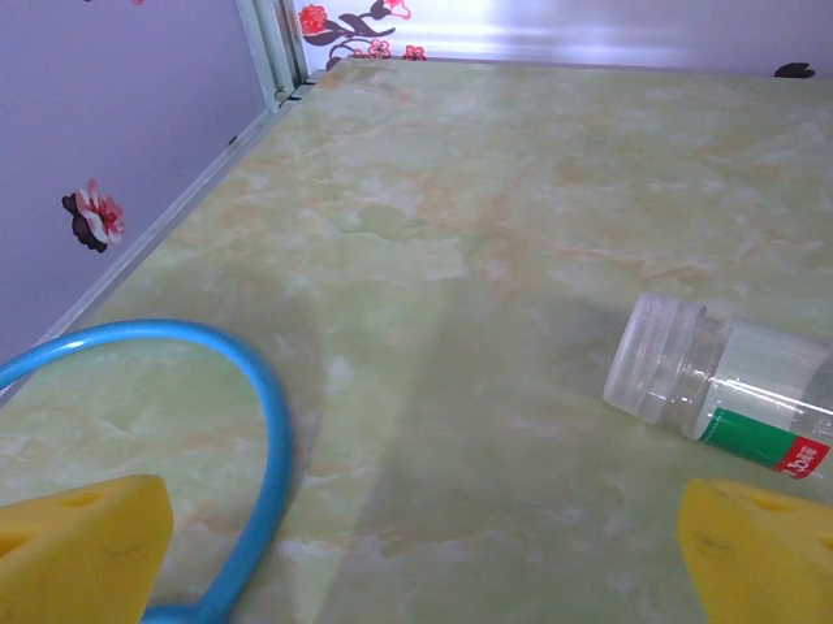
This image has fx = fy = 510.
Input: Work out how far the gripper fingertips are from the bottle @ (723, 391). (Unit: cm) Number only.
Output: 10.0
